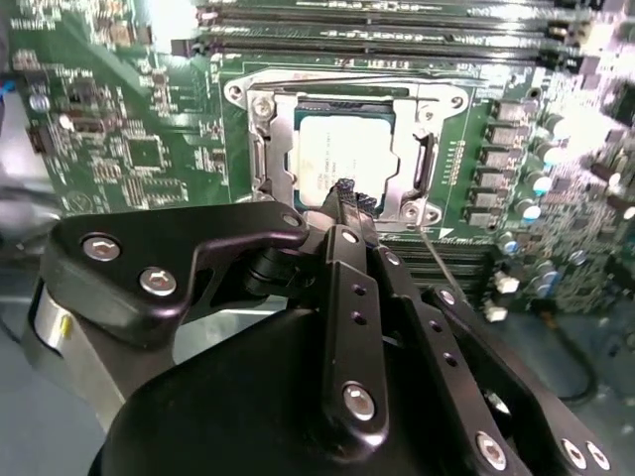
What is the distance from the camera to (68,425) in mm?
167

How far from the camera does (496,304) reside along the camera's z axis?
0.20 meters

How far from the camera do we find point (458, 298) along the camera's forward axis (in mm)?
120

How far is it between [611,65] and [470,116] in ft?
0.18

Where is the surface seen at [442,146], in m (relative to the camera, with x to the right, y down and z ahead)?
(0.057, -0.040, 0.177)

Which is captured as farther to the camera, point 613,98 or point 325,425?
point 613,98

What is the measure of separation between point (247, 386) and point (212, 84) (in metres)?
0.14

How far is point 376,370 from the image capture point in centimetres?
7.0

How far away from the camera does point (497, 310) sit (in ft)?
0.68

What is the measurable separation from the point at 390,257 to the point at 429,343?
42 millimetres

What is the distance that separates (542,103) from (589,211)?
6.5 centimetres

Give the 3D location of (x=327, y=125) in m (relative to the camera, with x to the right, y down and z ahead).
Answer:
(0.005, -0.047, 0.166)

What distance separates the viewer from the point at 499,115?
16.2 centimetres

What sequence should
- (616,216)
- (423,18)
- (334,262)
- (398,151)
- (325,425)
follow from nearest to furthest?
(325,425), (334,262), (423,18), (398,151), (616,216)

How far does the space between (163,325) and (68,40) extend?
15.0 cm

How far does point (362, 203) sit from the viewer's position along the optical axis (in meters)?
0.15

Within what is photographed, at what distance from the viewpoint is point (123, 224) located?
79 millimetres

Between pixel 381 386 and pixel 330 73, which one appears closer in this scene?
pixel 381 386

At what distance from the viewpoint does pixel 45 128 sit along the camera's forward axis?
0.18 meters

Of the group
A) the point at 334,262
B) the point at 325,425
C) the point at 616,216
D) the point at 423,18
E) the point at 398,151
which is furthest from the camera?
the point at 616,216

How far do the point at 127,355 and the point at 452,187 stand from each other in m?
0.16

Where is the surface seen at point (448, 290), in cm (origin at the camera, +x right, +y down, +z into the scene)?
(4.1, 1.7, 12.2)

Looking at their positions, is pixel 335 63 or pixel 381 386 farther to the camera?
pixel 335 63
